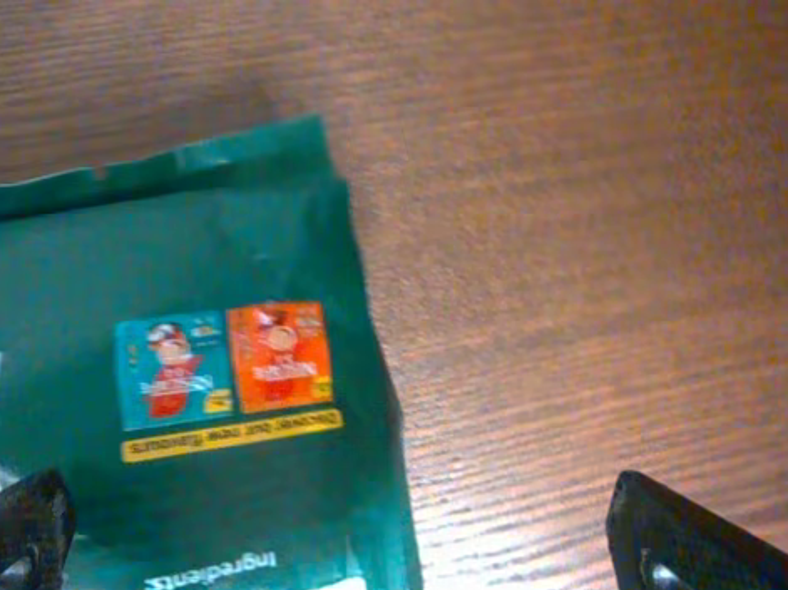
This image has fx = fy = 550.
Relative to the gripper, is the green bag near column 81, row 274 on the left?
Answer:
yes
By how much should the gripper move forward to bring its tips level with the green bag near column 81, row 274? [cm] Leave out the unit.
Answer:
3.7
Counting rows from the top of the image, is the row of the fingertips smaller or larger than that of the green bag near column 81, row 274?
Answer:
larger
